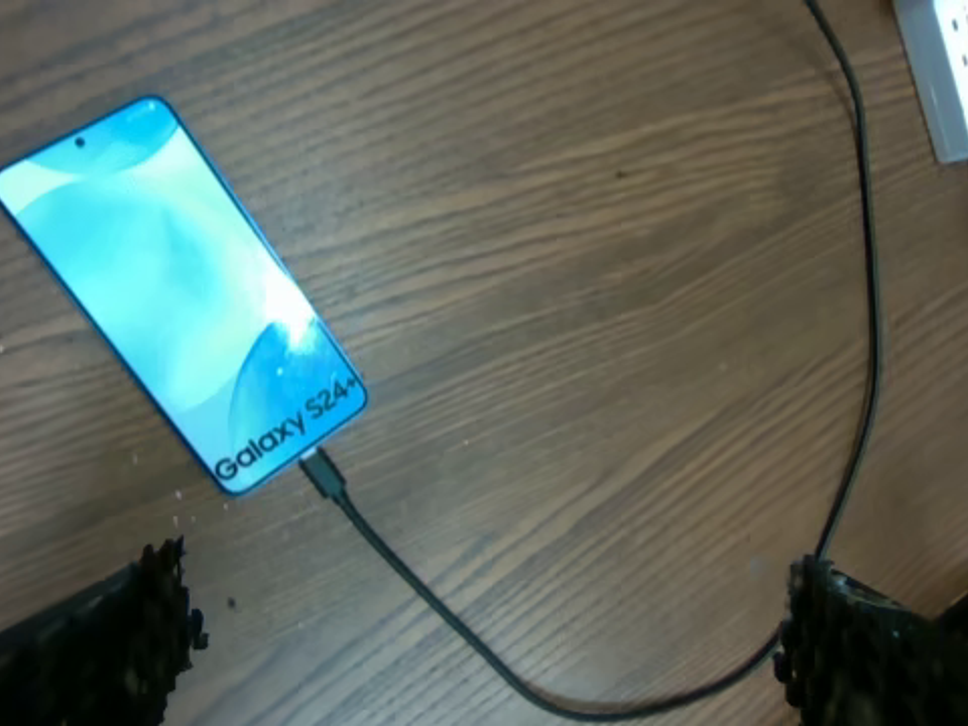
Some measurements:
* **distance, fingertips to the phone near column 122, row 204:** 24.2 cm
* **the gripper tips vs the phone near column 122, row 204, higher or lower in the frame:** lower
